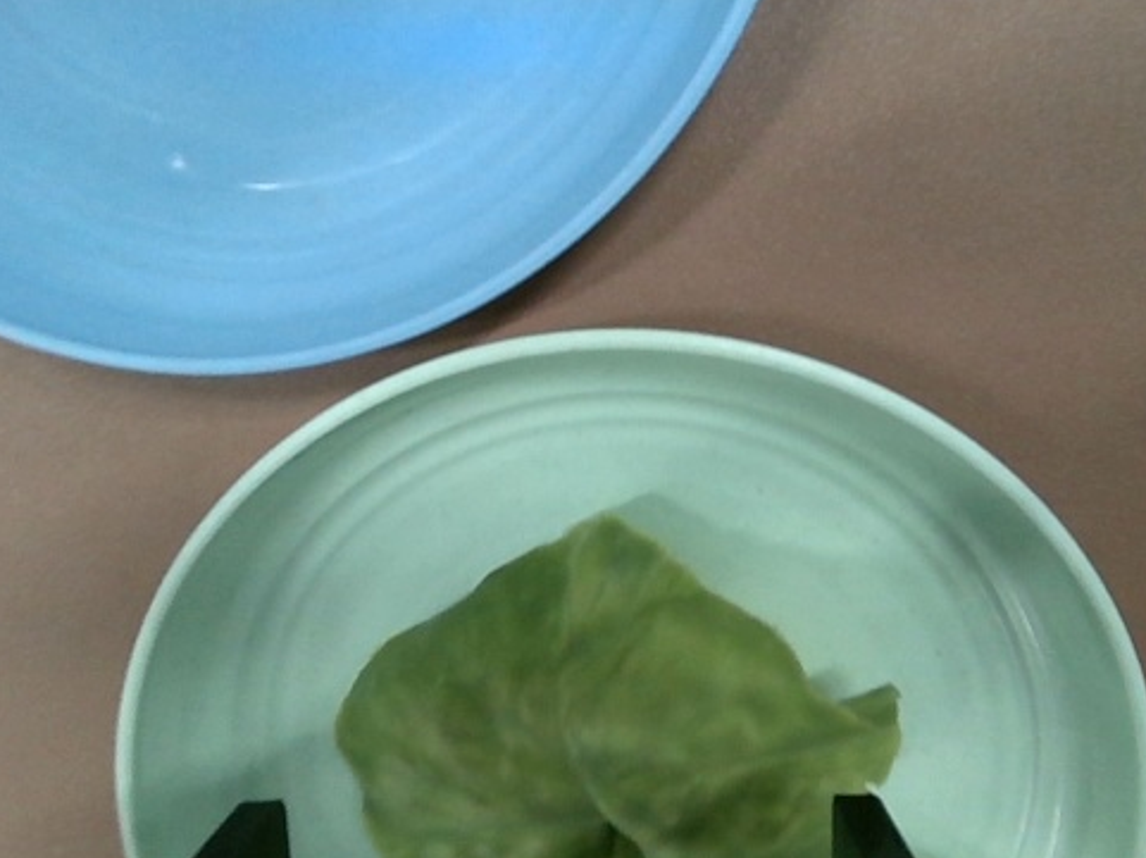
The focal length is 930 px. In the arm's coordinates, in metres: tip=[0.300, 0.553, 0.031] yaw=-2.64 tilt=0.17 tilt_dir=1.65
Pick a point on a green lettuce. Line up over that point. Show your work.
Green lettuce: pixel (589, 754)
Spot straight below the gripper: (566, 796)
Offset right in the picture ≈ 0.004 m
Offset up in the picture ≈ 0.011 m
Picture right, in the arm's axes = (cos(yaw), sin(yaw)) = (cos(-2.64), sin(-2.64)) = (-0.877, -0.481)
Picture up, in the arm's axes = (-sin(yaw), cos(yaw)) = (0.481, -0.877)
Move = offset right × picture right + offset up × picture up = 0.004 × (-0.877, -0.481) + 0.011 × (0.481, -0.877) = (0.002, -0.012) m
New position = tip + move = (0.300, 0.553) + (0.002, -0.012) = (0.302, 0.541) m
Length of the move = √(0.002² + (-0.012)²) = 0.012 m
Already lined up (within 0.02 m)? 0.012 < 0.02, so yes
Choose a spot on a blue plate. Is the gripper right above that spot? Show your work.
Blue plate: pixel (194, 134)
Spot straight below the gripper: (566, 796)
Offset right in the picture ≈ -0.067 m
Offset up in the picture ≈ 0.117 m
Picture right, in the arm's axes = (cos(yaw), sin(yaw)) = (cos(-2.64), sin(-2.64)) = (-0.877, -0.481)
Picture up, in the arm's axes = (-sin(yaw), cos(yaw)) = (0.481, -0.877)
Move = offset right × picture right + offset up × picture up = -0.067 × (-0.877, -0.481) + 0.117 × (0.481, -0.877) = (0.115, -0.070) m
New position = tip + move = (0.300, 0.553) + (0.115, -0.070) = (0.415, 0.483) m
Length of the move = √(0.115² + (-0.070)²) = 0.135 m
Lined up (within 0.02 m)? 0.135 ≥ 0.02, so no
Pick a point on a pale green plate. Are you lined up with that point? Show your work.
Pale green plate: pixel (823, 504)
Spot straight below the gripper: (566, 796)
Offset right in the picture ≈ 0.046 m
Offset up in the picture ≈ 0.050 m
Picture right, in the arm's axes = (cos(yaw), sin(yaw)) = (cos(-2.64), sin(-2.64)) = (-0.877, -0.481)
Picture up, in the arm's axes = (-sin(yaw), cos(yaw)) = (0.481, -0.877)
Move = offset right × picture right + offset up × picture up = 0.046 × (-0.877, -0.481) + 0.050 × (0.481, -0.877) = (-0.016, -0.066) m
New position = tip + move = (0.300, 0.553) + (-0.016, -0.066) = (0.284, 0.487) m
Length of the move = √((-0.016)² + (-0.066)²) = 0.068 m
Lined up (within 0.02 m)? 0.068 ≥ 0.02, so no
